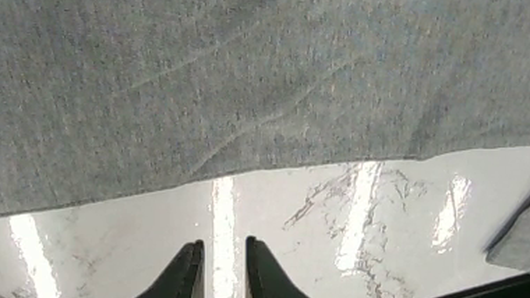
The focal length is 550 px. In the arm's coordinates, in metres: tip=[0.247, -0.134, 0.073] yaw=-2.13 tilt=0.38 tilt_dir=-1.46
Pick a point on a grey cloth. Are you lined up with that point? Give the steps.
Grey cloth: pixel (20, 28)
Where the gripper would land: (171, 132)
Error right in the picture ≈ -0.043 m
Error up in the picture ≈ 0.046 m
Picture right, in the arm's axes = (cos(yaw), sin(yaw)) = (cos(-2.13), sin(-2.13)) = (-0.531, -0.848)
Picture up, in the arm's axes = (-sin(yaw), cos(yaw)) = (0.848, -0.531)
Move = error right × picture right + error up × picture up = -0.043 × (-0.531, -0.848) + 0.046 × (0.848, -0.531) = (0.062, 0.012) m
Goal = tip + move = (0.247, -0.134) + (0.062, 0.012) = (0.309, -0.122) m
Length of the move = √(0.062² + 0.012²) = 0.063 m
Lined up (within 0.02 m)? 0.063 ≥ 0.02, so no
